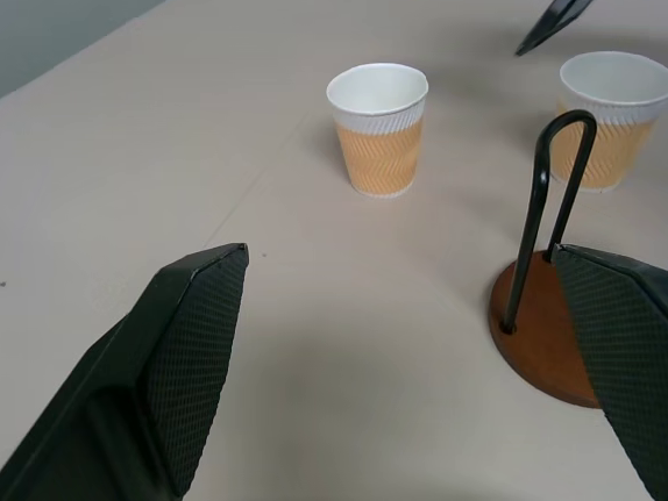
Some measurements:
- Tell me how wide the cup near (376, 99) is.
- 6.2 centimetres
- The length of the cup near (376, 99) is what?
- 10.4 centimetres
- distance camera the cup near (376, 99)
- 36.2 centimetres
